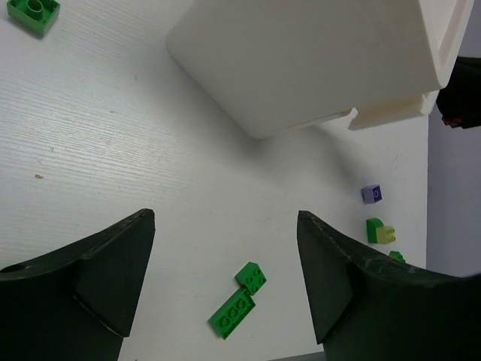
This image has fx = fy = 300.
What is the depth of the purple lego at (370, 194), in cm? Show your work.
Real size ≈ 3.8 cm
Edges: (362, 196), (380, 192)
Apparent size = √((380 − 362)² + (196 − 192)²) = 18 px
Distance = focal length × real size / apparent size = 300 × 3.8 / 18 = 63.3 cm
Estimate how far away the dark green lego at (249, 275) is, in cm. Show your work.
Real size ≈ 3.7 cm
Edges: (242, 268), (261, 287)
Apparent size = √((261 − 242)² + (287 − 268)²) = 27 px
Distance = focal length × real size / apparent size = 300 × 3.7 / 27 = 41.1 cm
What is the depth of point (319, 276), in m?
0.109
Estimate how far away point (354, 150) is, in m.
0.597
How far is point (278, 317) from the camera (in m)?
0.454
